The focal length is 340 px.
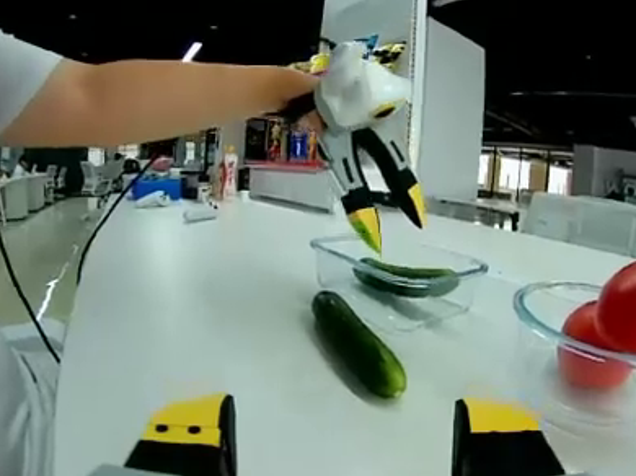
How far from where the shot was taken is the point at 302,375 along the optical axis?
24.4 centimetres

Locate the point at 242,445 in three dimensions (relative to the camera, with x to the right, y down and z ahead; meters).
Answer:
(-0.045, 0.117, 0.165)

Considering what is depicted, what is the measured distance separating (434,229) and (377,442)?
34.79 inches

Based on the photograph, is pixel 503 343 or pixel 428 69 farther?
pixel 428 69

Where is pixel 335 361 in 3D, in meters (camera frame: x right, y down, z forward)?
(0.013, 0.100, 0.266)

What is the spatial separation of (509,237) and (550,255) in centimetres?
22.9

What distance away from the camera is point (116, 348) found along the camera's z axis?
24.8 cm

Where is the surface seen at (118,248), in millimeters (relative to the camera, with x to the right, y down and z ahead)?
(-370, 20, 558)

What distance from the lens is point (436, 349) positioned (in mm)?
284

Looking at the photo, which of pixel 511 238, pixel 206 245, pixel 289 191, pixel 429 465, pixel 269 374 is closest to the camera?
pixel 429 465

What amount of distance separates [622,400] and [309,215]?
39.65 inches

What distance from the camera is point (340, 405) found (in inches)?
8.24

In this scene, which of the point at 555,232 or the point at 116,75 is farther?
the point at 555,232

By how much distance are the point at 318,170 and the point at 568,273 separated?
0.854 metres

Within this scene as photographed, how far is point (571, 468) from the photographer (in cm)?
12.3

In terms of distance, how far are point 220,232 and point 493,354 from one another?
629 millimetres

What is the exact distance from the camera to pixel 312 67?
1.357m

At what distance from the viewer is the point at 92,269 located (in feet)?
1.414

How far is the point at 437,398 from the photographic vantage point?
21.3 centimetres

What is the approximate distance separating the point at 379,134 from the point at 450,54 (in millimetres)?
3278

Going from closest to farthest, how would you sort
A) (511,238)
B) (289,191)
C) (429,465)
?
1. (429,465)
2. (511,238)
3. (289,191)

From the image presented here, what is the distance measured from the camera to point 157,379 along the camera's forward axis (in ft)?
0.715

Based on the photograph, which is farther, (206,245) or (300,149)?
(300,149)
